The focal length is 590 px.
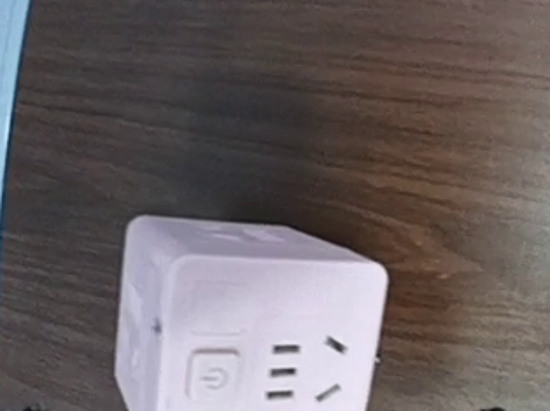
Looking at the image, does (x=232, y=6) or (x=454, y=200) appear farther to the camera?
(x=232, y=6)

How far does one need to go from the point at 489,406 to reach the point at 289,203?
4.01 inches

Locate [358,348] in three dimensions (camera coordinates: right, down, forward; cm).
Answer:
(2.2, 3.9, 15.4)

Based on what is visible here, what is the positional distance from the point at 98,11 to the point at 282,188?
110mm

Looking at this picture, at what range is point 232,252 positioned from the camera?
14.3 cm

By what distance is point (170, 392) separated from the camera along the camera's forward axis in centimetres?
13.5

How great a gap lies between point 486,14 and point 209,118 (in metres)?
0.11

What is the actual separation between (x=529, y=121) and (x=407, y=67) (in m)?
0.05

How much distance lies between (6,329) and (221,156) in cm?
13.7

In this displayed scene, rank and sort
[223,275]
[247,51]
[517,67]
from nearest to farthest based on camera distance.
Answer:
[223,275], [517,67], [247,51]

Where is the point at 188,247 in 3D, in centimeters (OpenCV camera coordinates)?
(-2.1, 1.0, 14.2)

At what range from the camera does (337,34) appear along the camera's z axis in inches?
7.93

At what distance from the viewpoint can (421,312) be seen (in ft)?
0.65

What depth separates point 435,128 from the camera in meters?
0.19

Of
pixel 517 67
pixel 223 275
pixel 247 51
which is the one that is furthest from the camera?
pixel 247 51

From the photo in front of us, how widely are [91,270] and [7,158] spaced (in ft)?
0.22

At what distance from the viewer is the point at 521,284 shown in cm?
18.6

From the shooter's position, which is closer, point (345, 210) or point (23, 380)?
point (345, 210)

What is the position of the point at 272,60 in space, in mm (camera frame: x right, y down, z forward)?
(-1, -53, 209)

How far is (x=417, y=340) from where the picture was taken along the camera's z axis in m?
0.20

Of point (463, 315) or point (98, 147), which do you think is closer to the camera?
point (463, 315)

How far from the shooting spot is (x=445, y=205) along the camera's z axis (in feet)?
0.63

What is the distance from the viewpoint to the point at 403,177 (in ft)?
0.65
